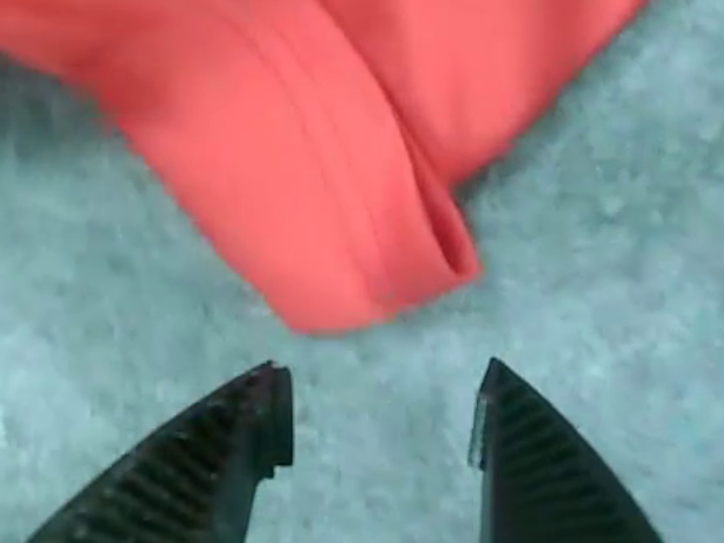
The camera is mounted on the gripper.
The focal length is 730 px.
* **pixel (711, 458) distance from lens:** 17.6 cm
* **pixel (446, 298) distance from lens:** 17.0 cm
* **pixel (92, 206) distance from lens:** 16.9 cm
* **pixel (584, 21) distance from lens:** 14.7 cm
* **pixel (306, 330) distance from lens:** 16.9 cm
